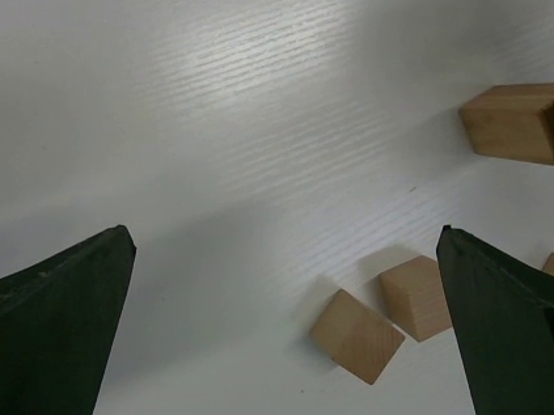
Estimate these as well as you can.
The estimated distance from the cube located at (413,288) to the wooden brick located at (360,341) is 3.7 centimeters.
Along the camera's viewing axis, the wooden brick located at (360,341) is 24.7 centimeters out.
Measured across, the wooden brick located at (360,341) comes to 4.0 centimeters.
